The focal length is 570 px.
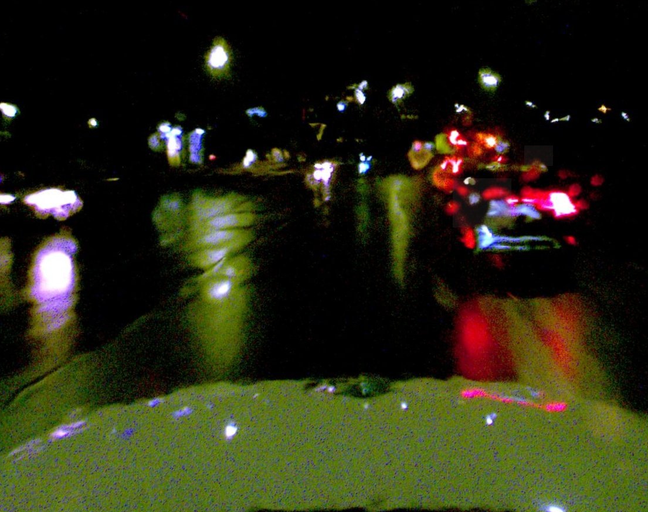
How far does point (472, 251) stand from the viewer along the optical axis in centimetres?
753

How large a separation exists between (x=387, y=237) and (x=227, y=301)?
578 centimetres

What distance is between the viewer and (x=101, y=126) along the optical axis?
211ft

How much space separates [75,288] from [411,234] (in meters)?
7.39

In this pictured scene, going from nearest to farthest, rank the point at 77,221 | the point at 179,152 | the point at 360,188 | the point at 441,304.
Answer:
the point at 441,304 < the point at 77,221 < the point at 360,188 < the point at 179,152

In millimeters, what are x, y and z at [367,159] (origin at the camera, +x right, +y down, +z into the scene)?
(4393, -9307, 55037)

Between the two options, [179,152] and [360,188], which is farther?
[179,152]

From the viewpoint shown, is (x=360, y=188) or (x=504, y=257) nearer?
(x=504, y=257)

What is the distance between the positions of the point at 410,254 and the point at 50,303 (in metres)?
5.62

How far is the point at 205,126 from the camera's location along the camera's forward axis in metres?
46.0

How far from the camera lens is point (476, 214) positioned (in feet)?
24.6

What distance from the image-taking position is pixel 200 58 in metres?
38.0

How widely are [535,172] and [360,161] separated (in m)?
48.4

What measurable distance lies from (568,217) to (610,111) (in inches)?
578

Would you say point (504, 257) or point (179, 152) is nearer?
point (504, 257)

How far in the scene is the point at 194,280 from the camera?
305 inches

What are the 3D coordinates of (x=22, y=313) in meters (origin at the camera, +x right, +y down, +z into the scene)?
(-3.16, 0.58, 6.30)

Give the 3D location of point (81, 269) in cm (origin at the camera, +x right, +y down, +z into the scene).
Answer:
(-358, 17, 877)

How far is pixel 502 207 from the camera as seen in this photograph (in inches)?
291

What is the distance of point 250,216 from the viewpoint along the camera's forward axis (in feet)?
55.4

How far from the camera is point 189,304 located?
21.6 feet

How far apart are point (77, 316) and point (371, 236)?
7161 mm

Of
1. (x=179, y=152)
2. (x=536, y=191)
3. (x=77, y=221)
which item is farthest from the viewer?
(x=179, y=152)
